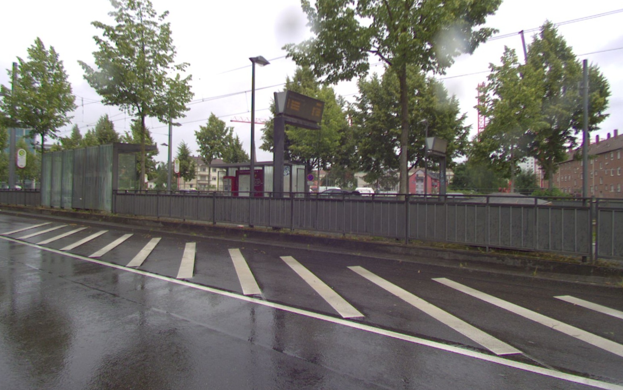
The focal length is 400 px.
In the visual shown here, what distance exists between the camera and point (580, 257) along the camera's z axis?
649cm

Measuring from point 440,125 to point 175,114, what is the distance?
68.1ft

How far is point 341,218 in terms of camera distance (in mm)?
8813

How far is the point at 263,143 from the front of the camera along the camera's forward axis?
129 ft

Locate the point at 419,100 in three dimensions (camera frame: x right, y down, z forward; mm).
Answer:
(7593, -6512, 28857)

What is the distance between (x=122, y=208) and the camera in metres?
14.3

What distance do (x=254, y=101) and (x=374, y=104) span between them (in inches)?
874

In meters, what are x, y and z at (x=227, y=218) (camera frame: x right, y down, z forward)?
(-2.32, 0.64, 10.95)

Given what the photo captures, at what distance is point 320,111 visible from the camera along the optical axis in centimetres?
1127

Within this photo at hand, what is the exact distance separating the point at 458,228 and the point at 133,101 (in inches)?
435

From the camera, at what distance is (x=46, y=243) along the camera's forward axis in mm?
10268

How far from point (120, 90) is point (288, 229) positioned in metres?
8.01

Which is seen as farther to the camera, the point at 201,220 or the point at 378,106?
the point at 378,106

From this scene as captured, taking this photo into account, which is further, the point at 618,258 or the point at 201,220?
the point at 201,220

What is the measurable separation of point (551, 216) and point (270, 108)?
108 ft

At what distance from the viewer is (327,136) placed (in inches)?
943

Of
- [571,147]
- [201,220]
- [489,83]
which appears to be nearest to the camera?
[201,220]

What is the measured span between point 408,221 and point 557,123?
89.7 ft

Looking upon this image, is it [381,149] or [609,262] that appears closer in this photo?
[609,262]

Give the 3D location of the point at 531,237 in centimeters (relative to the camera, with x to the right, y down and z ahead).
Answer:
(347, 64, 675)

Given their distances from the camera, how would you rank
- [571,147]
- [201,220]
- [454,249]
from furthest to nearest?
[571,147]
[201,220]
[454,249]

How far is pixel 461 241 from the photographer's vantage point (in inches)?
290

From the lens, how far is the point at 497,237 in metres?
7.06
